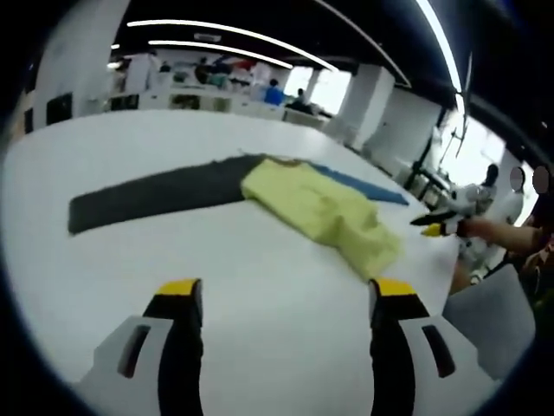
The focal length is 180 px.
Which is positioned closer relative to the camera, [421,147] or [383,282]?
[383,282]

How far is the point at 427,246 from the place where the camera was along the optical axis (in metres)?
0.38

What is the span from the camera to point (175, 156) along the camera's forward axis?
1.176 feet

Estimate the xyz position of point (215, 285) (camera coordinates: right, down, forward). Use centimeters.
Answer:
(-7.3, 8.6, 17.0)

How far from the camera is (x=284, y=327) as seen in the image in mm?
154

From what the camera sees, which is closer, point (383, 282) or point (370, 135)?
point (383, 282)

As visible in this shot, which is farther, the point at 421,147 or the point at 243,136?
the point at 421,147

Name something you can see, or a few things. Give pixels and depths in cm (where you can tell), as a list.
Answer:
- white table (104, 260)
- dark grey sleeve (156, 192): 24.6 cm
- blue sleeve (363, 182): 60.0 cm

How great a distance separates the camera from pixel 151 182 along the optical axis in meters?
0.26

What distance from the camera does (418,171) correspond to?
84.0 cm

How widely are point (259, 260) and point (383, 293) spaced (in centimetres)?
15.9

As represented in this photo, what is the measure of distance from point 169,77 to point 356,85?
3975mm

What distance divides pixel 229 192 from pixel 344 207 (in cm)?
20.4

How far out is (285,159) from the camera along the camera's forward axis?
525mm

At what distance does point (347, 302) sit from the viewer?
0.20 metres

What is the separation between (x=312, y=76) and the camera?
497.8 cm

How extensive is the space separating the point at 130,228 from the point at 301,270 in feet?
0.77

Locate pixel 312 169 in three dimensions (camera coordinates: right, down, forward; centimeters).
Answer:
(7.8, -9.5, 50.5)
